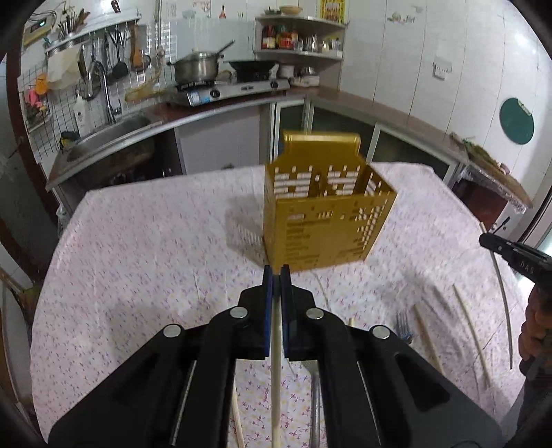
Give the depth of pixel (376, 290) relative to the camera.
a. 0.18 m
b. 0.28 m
b
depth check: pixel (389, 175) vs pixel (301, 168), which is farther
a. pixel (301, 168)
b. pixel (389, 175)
b
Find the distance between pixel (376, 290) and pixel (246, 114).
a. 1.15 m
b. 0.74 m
a
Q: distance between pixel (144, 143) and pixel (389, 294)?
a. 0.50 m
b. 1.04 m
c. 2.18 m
b
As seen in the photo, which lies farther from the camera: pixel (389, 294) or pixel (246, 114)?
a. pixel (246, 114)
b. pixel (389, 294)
a
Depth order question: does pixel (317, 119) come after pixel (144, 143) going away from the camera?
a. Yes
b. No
a
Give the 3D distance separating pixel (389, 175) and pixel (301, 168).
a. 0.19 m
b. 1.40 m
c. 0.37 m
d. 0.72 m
c
